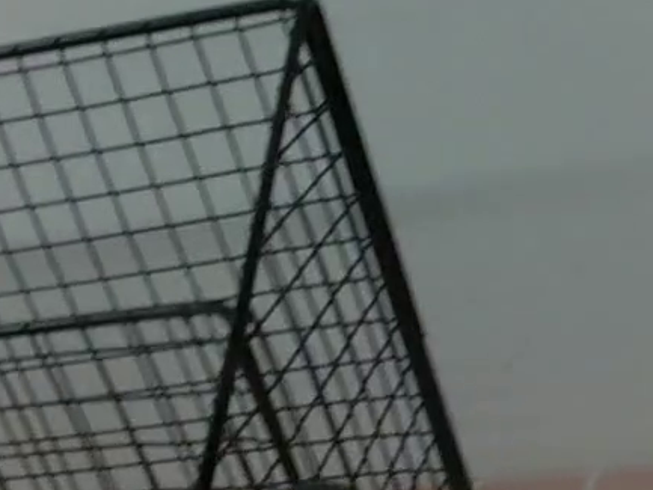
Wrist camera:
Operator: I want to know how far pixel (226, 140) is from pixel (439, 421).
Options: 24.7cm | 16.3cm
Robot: 16.3cm
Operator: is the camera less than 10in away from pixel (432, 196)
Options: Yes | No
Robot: No
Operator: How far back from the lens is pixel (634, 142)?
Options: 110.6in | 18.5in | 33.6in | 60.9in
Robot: 18.5in
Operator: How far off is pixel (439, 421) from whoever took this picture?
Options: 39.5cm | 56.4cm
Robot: 39.5cm
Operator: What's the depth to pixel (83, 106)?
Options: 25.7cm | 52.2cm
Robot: 52.2cm
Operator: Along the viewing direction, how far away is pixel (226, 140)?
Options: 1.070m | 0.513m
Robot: 0.513m
